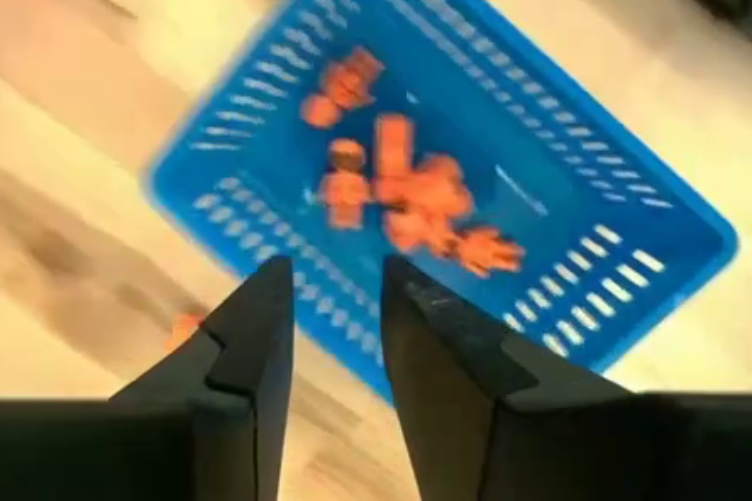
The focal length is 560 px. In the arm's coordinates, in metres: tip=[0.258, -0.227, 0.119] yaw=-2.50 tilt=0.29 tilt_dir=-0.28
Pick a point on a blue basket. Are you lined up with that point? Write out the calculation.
Blue basket: pixel (436, 215)
Where the gripper would land: (373, 203)
Error right in the image: about 0.024 m
Error up in the image: about -0.003 m
Image right, in the arm's axes = (cos(yaw), sin(yaw)) = (cos(-2.50), sin(-2.50)) = (-0.801, -0.598)
Image up, in the arm's axes = (-sin(yaw), cos(yaw)) = (0.598, -0.801)
Move = error right * image right + error up * image up = 0.024 * (-0.801, -0.598) + (-0.003) * (0.598, -0.801) = (-0.021, -0.012) m
Target = tip + move = (0.258, -0.227) + (-0.021, -0.012) = (0.237, -0.239) m
Length of the move = sqrt((-0.021)^2 + (-0.012)^2) = 0.024 m
Lined up (within 0.02 m)? 0.024 >= 0.02, so no
